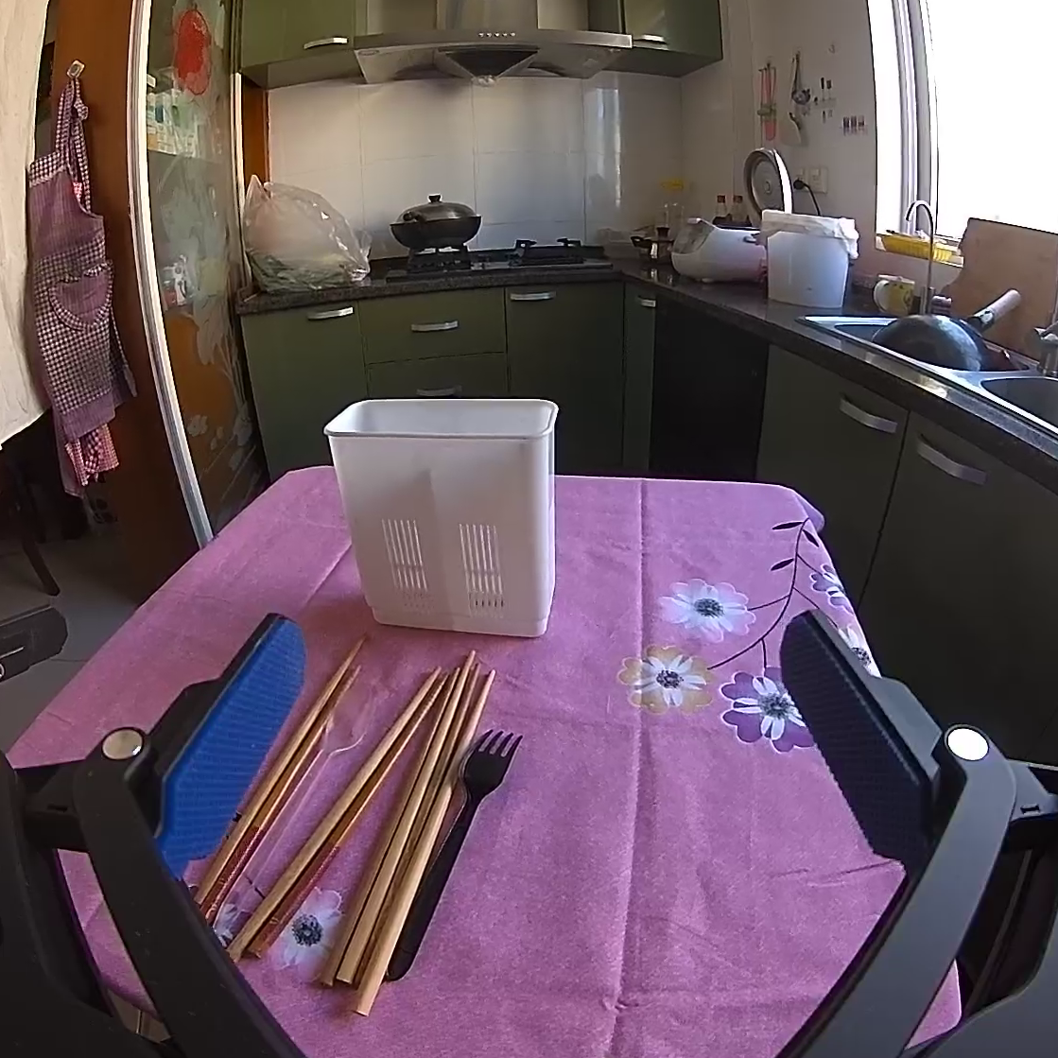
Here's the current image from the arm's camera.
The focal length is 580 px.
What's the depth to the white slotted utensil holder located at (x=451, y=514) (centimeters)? About 36.1 cm.
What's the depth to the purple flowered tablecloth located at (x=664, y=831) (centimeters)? About 25.2 cm.
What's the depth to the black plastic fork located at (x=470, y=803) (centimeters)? About 27.2 cm.
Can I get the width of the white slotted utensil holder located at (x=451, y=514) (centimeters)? Something like 13.9 cm.
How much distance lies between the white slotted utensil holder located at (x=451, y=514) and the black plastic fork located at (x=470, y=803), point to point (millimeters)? The distance is about 175 mm.
